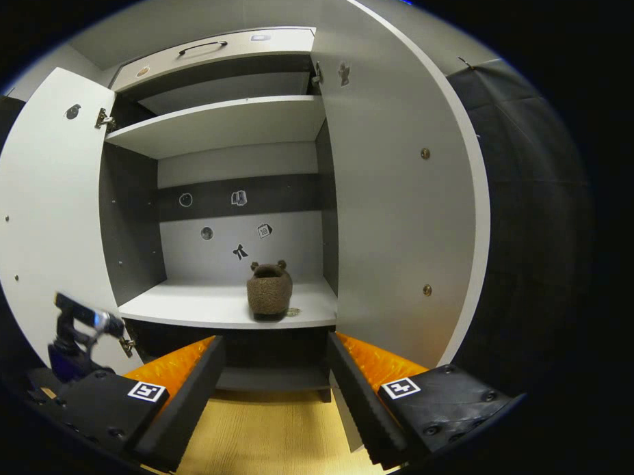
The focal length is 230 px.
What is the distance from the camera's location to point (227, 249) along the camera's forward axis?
592mm

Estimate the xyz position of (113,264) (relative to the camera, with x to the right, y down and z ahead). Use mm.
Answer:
(-437, 66, 318)

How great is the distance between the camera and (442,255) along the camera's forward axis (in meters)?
0.121

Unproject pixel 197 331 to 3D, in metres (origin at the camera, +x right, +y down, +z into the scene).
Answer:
(-0.353, 0.335, 0.540)

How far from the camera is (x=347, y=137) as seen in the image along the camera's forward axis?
0.832 feet

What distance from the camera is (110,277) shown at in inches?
11.88

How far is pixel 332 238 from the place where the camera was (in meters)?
0.493

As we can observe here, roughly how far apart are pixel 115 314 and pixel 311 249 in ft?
1.802

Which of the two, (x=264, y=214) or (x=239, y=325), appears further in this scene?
(x=264, y=214)

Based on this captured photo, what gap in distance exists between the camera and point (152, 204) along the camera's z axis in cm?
49.9

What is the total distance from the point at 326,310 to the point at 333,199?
0.252m

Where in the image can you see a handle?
(223, 44)

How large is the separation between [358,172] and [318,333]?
0.548m

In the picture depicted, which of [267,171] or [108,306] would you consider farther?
[267,171]

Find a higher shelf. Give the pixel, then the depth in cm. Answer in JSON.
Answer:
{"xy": [221, 123], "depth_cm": 37.3}

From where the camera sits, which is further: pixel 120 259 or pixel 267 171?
pixel 267 171

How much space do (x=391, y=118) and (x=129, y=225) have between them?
22.83 inches

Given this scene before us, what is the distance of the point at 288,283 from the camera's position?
0.460 metres

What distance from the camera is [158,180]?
20.68 inches
